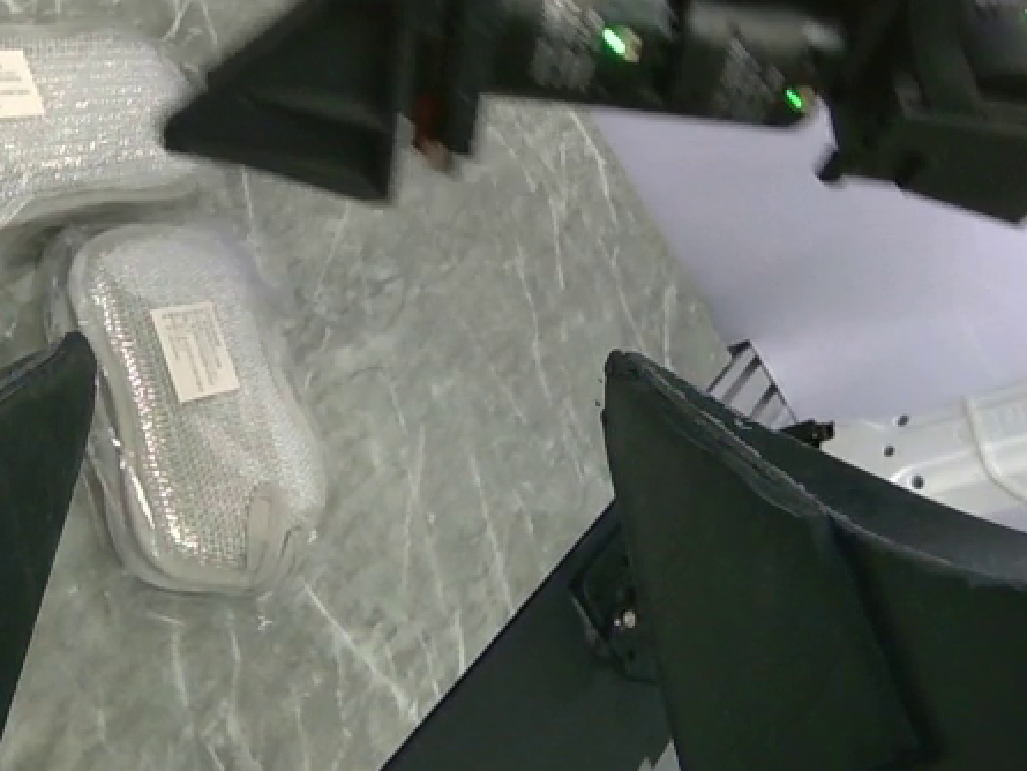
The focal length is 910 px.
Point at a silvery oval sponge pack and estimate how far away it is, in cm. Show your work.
Position in the image: (206, 453)
Edge pixels: (127, 227), (248, 591)
Size in the image = sqrt((248 - 127)^2 + (591 - 227)^2) = 384 px
Physical size: about 15.8 cm
Depth = focal length * physical size / size in the image = 910 * 15.8 / 384 = 37.4 cm
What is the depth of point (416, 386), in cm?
53.5
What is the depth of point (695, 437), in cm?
10.1
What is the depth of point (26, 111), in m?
0.37
